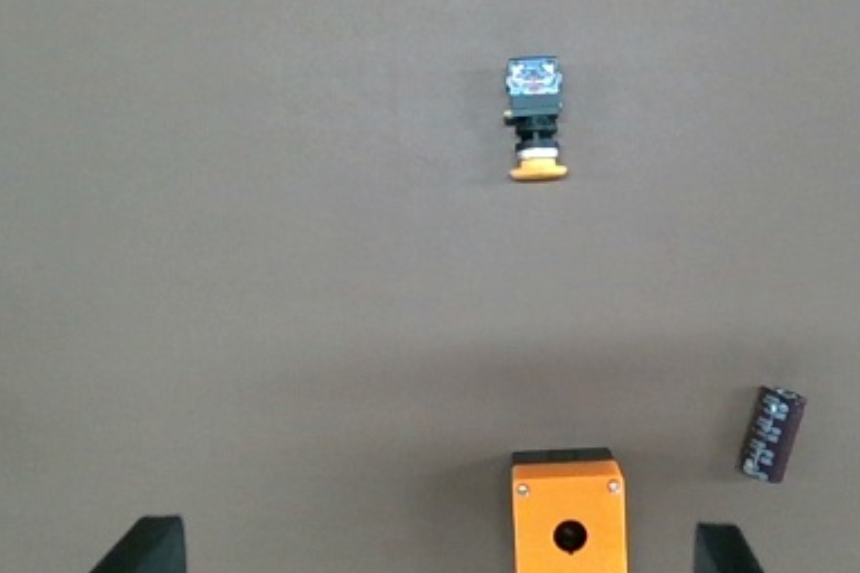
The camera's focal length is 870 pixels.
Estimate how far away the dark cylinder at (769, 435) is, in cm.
60.2
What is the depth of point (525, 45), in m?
0.604
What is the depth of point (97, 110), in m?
0.605
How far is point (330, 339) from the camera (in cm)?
61.4
